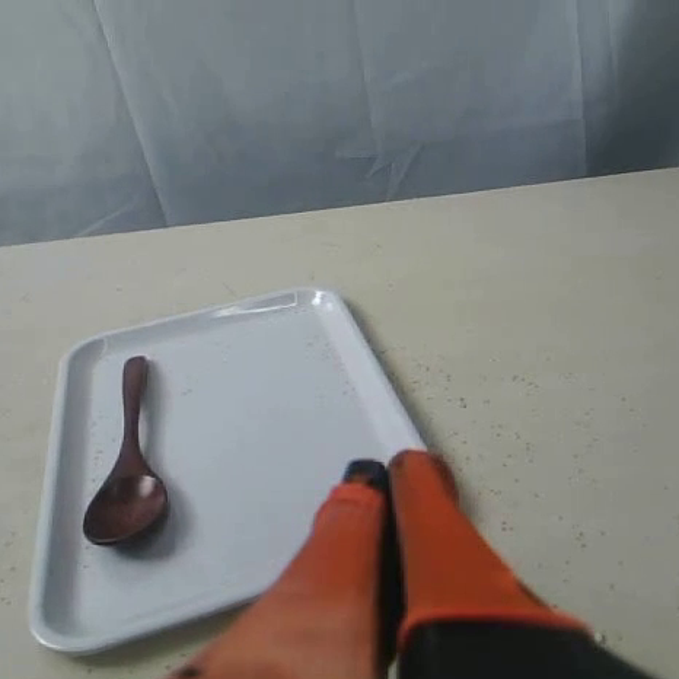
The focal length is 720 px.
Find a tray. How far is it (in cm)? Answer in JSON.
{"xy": [270, 392], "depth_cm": 45.3}
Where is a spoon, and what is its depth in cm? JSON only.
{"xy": [127, 506], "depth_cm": 36.6}
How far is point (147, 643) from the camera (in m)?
0.314
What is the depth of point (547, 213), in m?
0.637
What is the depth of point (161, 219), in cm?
82.6
